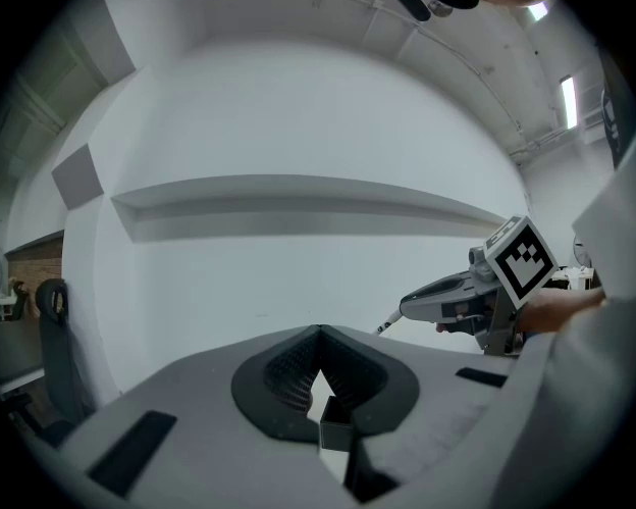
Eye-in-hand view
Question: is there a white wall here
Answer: Yep

